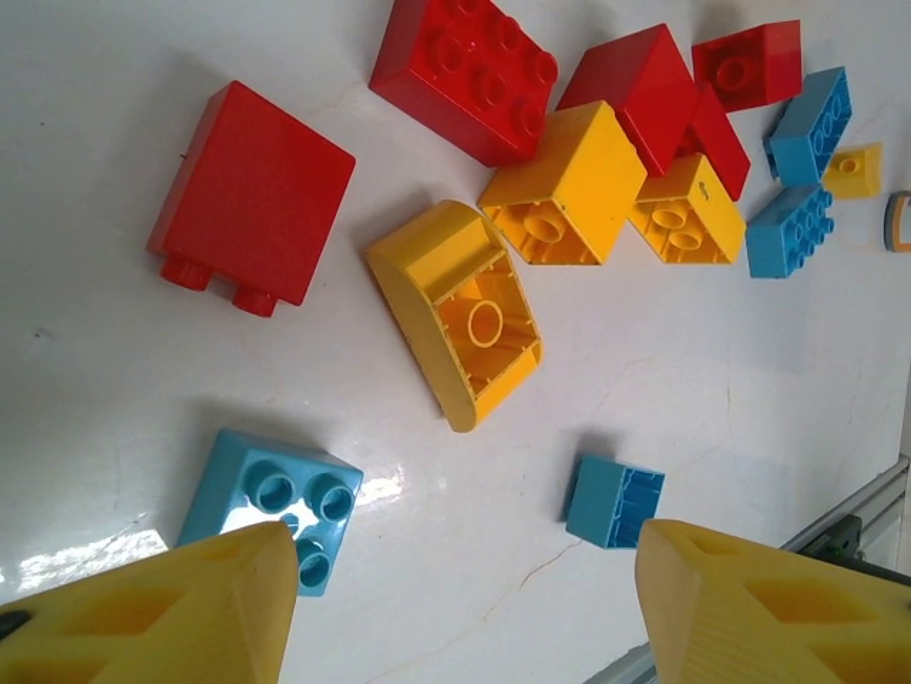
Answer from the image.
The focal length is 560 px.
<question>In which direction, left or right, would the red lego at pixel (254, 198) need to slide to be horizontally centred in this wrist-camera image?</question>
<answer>Right.</answer>
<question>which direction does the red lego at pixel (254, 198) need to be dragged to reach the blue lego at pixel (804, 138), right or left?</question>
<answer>Right.</answer>
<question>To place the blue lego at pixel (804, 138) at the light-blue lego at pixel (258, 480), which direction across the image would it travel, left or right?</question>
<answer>Left.</answer>
